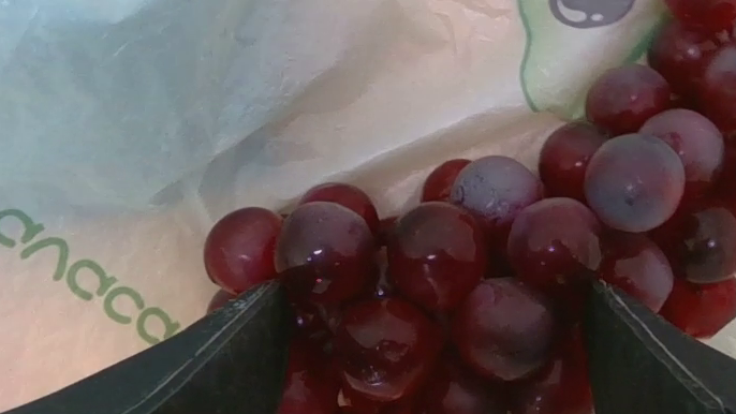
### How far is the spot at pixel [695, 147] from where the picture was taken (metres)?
0.15 meters

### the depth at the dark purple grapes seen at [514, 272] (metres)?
0.15 meters

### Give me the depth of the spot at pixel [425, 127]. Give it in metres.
0.18 meters

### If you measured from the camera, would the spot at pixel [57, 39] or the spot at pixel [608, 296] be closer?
The spot at pixel [608, 296]

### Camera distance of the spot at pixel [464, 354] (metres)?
0.14 meters

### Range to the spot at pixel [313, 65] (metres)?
0.18 meters

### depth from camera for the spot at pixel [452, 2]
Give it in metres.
0.18 meters

